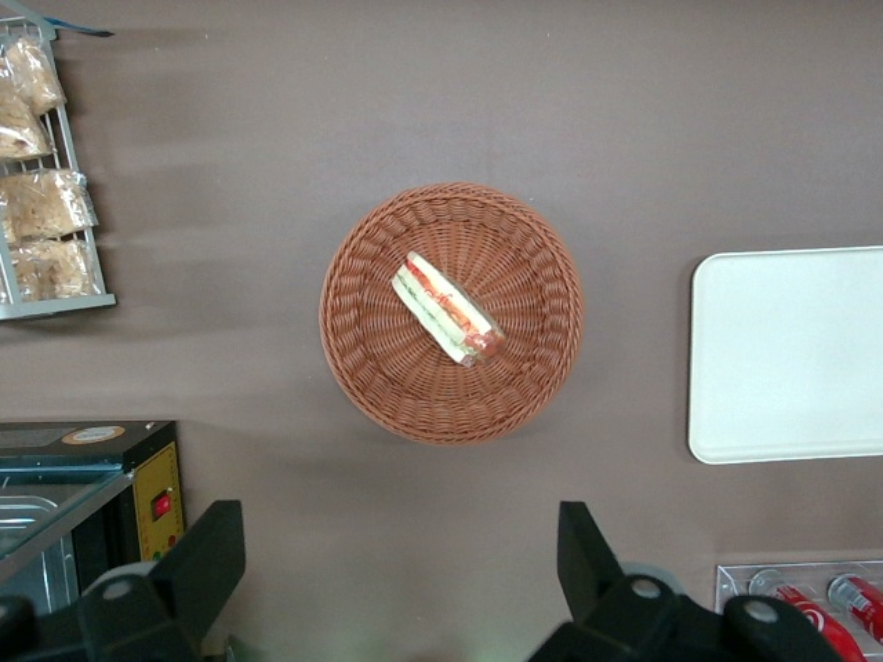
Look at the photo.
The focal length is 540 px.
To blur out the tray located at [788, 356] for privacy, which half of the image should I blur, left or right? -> right
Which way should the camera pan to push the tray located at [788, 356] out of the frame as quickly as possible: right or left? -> left
